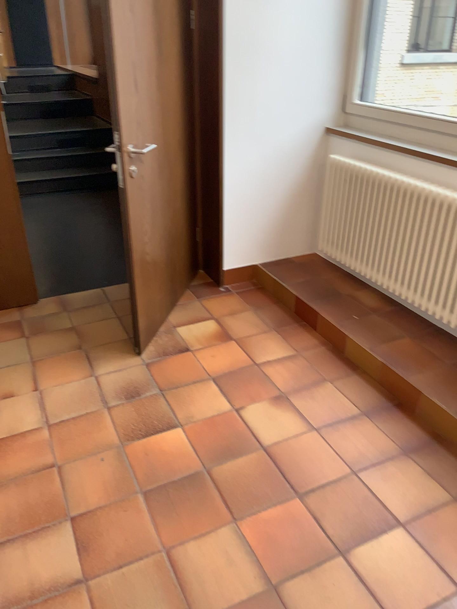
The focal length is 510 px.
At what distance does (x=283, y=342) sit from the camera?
2.71m

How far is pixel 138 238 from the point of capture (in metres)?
2.38

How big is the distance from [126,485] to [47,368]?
34.5 inches

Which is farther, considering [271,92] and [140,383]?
[271,92]

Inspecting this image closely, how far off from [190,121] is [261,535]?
2.16 m

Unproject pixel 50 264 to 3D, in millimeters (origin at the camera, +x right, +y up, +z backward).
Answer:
(-1230, 234, -3510)

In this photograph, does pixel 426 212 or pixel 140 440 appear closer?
pixel 140 440

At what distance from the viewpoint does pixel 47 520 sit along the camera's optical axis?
1690 millimetres

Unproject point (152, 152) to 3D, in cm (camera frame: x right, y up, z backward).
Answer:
(-35, 67, -234)

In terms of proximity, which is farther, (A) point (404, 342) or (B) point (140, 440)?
(A) point (404, 342)

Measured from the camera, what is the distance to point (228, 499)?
5.85 ft

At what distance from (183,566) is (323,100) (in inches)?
102

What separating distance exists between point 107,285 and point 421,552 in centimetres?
237

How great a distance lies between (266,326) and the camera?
9.37 ft

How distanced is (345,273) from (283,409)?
3.95 feet

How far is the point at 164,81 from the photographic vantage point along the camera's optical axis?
2600mm

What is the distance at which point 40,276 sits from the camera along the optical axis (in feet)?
10.3

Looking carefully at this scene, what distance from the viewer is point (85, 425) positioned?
2.10 m

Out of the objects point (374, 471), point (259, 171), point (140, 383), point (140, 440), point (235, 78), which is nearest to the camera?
point (374, 471)

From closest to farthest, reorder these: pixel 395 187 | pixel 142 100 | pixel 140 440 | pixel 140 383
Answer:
pixel 140 440 < pixel 142 100 < pixel 140 383 < pixel 395 187

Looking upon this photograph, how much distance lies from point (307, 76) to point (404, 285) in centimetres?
133

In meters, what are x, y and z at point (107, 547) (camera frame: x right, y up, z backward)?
(-0.38, -0.79, -1.61)

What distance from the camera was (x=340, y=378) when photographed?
2434 millimetres
